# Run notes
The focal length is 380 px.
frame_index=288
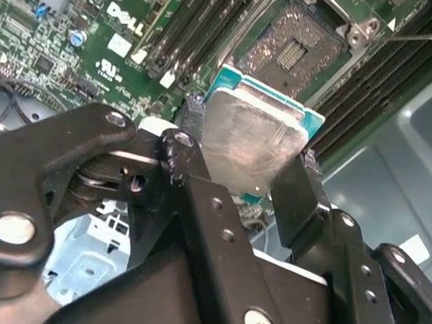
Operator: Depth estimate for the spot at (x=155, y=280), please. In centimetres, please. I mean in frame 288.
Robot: 6.8 centimetres
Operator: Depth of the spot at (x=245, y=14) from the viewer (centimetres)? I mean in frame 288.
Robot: 24.0 centimetres
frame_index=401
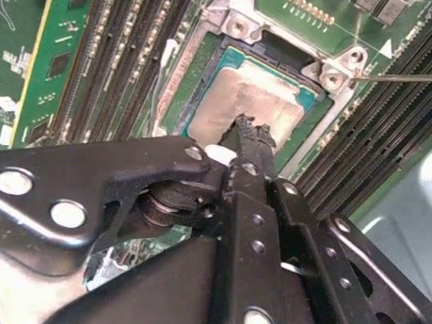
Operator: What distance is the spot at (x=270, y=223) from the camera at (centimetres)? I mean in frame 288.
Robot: 33.6 centimetres
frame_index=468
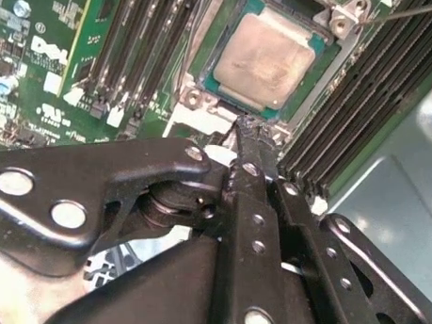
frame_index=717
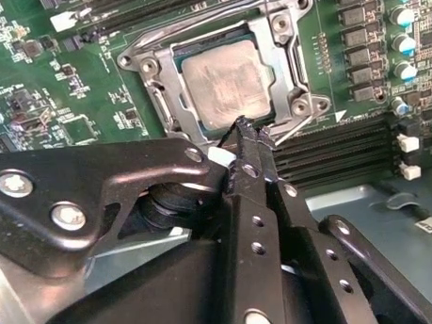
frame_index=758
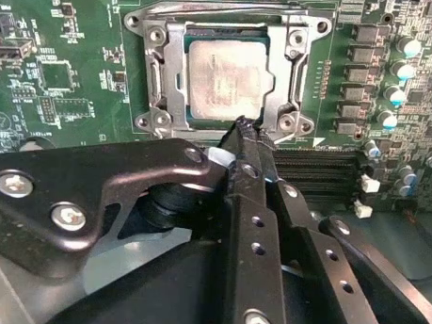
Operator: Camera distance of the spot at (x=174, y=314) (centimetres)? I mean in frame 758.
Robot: 6.5 centimetres
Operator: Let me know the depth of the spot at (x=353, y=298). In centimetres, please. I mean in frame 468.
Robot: 7.9 centimetres
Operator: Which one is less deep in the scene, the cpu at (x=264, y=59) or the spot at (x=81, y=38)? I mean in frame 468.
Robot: The spot at (x=81, y=38)
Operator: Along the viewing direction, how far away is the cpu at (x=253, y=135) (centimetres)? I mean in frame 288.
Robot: 14.3 centimetres
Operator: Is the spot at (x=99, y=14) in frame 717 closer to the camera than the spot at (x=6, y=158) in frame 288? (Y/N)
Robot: N
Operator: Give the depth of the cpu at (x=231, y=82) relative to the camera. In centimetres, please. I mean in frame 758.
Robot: 19.4 centimetres
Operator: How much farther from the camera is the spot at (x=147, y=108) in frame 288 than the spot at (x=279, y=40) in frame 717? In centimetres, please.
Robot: 9.3 centimetres
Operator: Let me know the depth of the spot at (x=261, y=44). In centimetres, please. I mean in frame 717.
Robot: 18.4 centimetres
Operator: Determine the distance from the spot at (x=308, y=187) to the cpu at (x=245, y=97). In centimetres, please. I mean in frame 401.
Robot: 6.5 centimetres
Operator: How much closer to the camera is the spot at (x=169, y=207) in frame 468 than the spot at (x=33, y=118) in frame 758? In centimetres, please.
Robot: 10.9 centimetres
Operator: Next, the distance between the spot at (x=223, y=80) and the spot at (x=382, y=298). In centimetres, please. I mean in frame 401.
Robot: 10.3 centimetres
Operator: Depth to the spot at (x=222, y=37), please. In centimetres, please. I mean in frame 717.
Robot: 18.7 centimetres
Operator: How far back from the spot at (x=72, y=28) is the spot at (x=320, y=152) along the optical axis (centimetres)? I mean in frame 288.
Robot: 4.6 centimetres
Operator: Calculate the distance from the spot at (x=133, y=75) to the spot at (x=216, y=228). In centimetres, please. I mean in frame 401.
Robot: 9.6 centimetres
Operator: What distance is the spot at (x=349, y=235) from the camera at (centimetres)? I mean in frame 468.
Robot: 11.3 centimetres
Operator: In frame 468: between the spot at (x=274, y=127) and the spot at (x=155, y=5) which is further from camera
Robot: The spot at (x=274, y=127)
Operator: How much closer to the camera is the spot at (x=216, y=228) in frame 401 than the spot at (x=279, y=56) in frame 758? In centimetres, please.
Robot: 9.3 centimetres
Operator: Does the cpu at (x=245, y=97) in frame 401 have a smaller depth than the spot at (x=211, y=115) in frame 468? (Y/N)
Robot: Y
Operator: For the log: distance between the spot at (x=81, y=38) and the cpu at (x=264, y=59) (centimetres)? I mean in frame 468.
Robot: 8.9 centimetres
